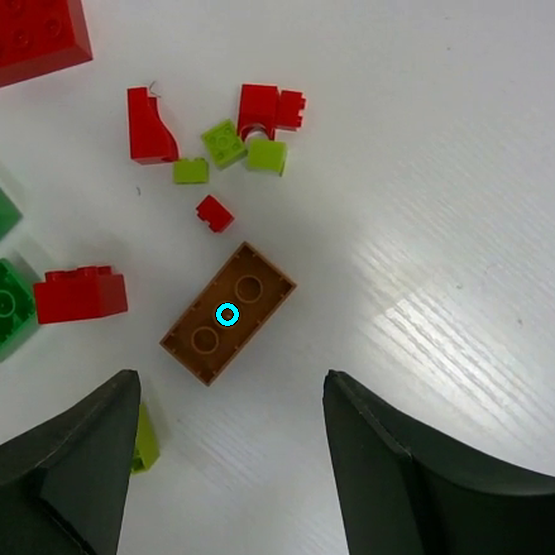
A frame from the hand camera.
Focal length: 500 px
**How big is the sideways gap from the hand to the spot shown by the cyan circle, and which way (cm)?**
0.2 cm to the left

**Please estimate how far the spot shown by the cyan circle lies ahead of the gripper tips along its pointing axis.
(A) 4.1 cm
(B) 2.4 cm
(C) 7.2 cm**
C

